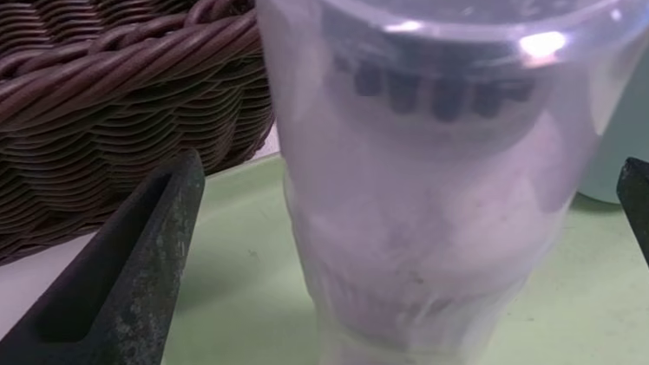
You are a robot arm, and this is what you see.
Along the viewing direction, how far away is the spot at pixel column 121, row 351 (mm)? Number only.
82
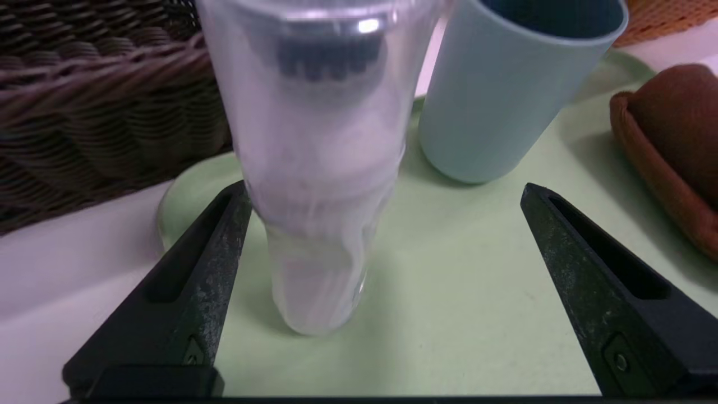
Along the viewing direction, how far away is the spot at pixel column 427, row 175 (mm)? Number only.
229
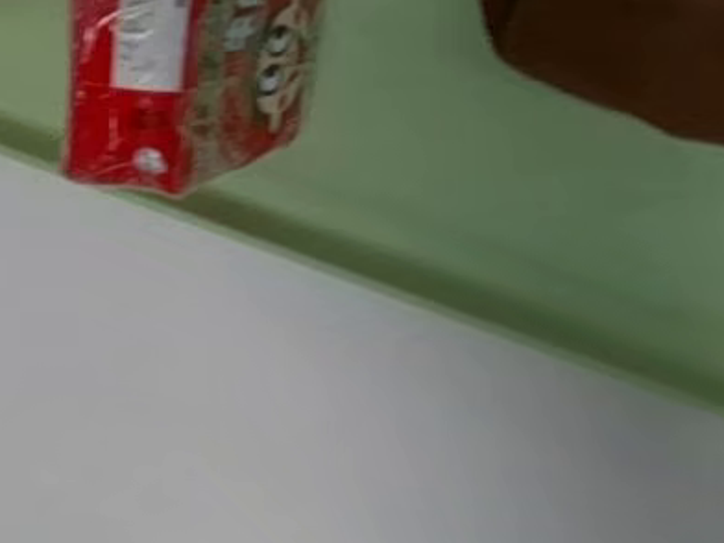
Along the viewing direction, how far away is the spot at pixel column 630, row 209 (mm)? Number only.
297
